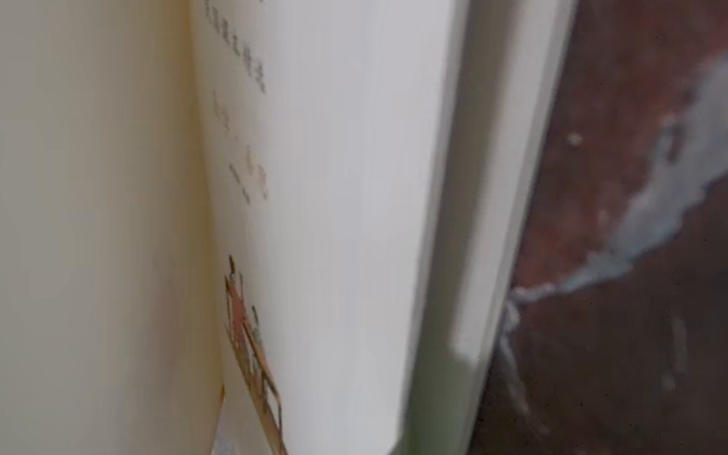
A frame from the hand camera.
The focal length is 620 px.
Comparing how far the spot at (704, 110) and the spot at (495, 313) are from the camera, the nearer is the spot at (704, 110).
Measured in 3D, the distance from the spot at (495, 313) to the spot at (590, 415) is 17 mm.
Out of the spot at (702, 70) and the spot at (511, 200), the one further from the camera is the spot at (511, 200).
The spot at (512, 223) lies at roughly 72 mm from the camera.
The spot at (469, 265) has a depth from the camera of 80 mm.
